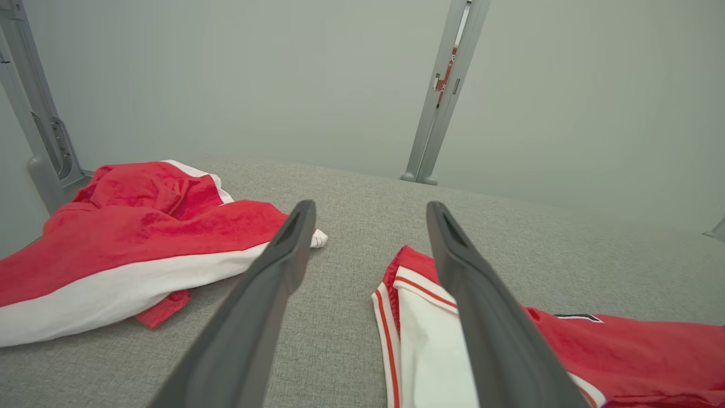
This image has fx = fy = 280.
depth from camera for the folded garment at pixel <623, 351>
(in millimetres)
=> 212 mm
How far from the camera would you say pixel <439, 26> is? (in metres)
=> 0.600 m
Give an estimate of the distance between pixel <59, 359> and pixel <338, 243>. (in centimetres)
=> 22.5 cm
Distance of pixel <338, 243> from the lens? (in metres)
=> 0.296 m
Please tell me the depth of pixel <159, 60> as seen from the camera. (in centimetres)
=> 65.5 cm
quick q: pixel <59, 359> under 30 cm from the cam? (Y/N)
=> Y
